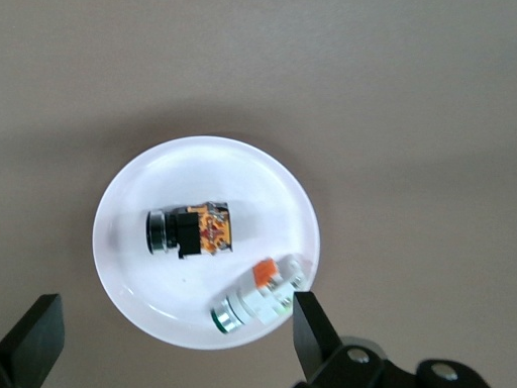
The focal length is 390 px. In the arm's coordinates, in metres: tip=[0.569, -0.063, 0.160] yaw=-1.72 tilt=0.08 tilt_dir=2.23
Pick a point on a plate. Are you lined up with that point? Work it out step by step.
Plate: at (164, 292)
Spot straight below the gripper: (198, 194)
Gap right in the picture ≈ -0.032 m
Gap up in the picture ≈ -0.090 m
Picture right, in the arm's axes = (cos(yaw), sin(yaw)) = (cos(-1.72), sin(-1.72)) = (-0.149, -0.989)
Picture up, in the arm's axes = (-sin(yaw), cos(yaw)) = (0.989, -0.149)
Move = gap right · picture right + gap up · picture up = -0.032 · (-0.149, -0.989) + (-0.090) · (0.989, -0.149) = (-0.084, 0.045) m
Target = tip + move = (0.569, -0.063) + (-0.084, 0.045) = (0.485, -0.018) m
Length of the move = √((-0.084)² + 0.045²) = 0.095 m
Lined up (within 0.02 m)? 0.095 ≥ 0.02, so no
